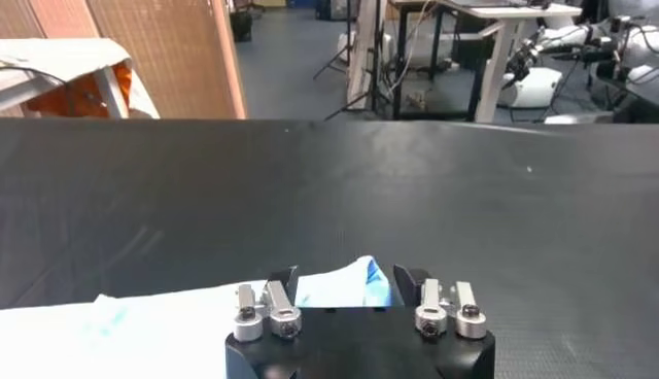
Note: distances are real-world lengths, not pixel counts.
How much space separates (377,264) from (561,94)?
3.136m

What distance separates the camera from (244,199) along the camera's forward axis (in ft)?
1.077

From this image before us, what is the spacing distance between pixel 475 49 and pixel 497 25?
7.681 ft

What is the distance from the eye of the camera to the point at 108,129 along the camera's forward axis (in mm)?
465

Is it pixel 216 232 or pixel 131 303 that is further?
pixel 216 232

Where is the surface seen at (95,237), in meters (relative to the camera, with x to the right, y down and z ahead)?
(-0.206, 0.037, 0.292)

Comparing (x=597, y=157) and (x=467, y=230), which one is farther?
(x=597, y=157)

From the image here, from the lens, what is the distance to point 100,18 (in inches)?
57.57

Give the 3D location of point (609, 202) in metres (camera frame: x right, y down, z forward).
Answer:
(0.255, 0.007, 0.308)

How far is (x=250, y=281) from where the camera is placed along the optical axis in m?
0.248

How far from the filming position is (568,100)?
2.541 m

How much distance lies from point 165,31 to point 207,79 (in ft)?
0.939

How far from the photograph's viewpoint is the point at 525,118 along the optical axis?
2323 millimetres

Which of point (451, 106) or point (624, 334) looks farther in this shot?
point (451, 106)

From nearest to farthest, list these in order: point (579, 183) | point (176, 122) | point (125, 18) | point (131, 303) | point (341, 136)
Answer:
point (131, 303) → point (579, 183) → point (341, 136) → point (176, 122) → point (125, 18)

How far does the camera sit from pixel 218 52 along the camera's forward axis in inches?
68.31

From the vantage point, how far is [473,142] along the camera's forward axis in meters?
0.402

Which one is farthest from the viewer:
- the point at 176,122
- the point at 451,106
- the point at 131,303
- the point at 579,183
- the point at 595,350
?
the point at 451,106

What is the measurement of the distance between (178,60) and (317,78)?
1701mm

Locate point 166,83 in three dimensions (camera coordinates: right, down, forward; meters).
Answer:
(-0.833, -0.558, 1.696)

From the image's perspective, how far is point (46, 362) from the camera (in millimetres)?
201

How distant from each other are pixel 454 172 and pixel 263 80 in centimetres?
312.1

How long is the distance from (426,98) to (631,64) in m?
1.709
